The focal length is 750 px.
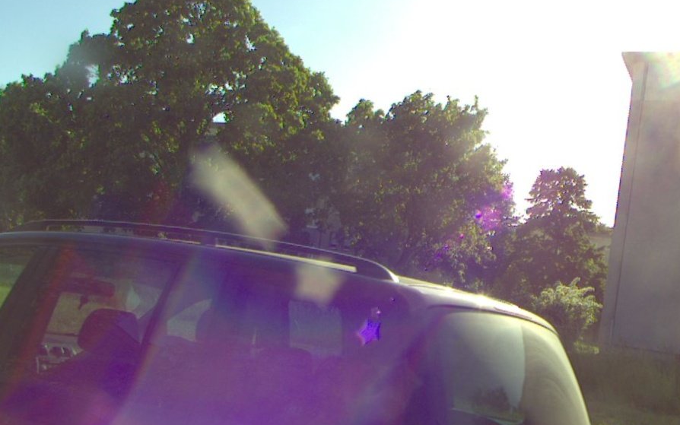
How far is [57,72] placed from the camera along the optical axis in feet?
135

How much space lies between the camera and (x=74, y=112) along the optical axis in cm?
3705

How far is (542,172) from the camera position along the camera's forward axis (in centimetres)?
5237

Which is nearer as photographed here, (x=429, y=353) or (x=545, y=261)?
(x=429, y=353)

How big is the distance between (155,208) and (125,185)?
15.4 feet

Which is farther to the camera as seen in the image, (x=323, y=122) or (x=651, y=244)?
(x=323, y=122)

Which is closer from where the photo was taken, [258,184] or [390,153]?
[258,184]

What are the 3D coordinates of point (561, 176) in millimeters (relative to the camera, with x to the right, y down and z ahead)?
(15596, -2445, 52104)

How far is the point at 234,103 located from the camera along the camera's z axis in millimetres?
42335

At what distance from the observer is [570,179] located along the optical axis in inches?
2032

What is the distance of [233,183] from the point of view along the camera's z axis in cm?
4010

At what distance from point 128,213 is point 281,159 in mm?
9170

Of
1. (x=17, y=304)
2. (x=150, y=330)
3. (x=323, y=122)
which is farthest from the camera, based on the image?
(x=323, y=122)

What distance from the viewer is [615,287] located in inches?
1577

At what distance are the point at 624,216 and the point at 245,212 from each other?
2080 cm

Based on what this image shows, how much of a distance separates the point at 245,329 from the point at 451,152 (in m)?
38.9

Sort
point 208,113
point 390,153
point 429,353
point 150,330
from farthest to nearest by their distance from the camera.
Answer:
point 390,153
point 208,113
point 150,330
point 429,353

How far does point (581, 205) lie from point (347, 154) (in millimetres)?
18662

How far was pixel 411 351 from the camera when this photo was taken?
6.24ft

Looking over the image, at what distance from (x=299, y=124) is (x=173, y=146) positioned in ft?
32.1

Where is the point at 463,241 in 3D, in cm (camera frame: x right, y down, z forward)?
(709, 159, 4266)

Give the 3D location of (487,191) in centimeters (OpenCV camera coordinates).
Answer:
(863, -117, 4339)

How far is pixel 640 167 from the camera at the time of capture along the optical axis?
40.5 meters
